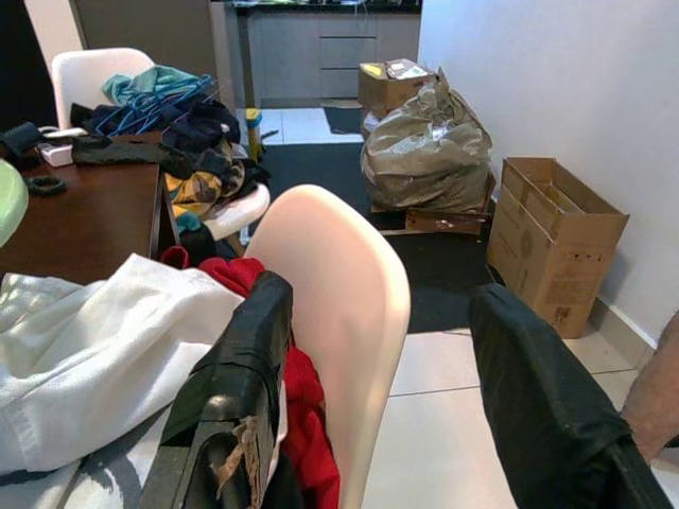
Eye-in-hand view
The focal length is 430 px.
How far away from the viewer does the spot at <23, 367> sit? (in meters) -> About 0.222 meters
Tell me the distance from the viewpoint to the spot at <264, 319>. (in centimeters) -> About 8.8 centimeters
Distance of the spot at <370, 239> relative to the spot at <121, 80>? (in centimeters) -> About 113.1 centimeters
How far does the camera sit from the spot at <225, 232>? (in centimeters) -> About 108.1 centimeters
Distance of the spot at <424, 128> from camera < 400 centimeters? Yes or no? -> Yes
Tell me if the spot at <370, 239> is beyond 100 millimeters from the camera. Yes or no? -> Yes
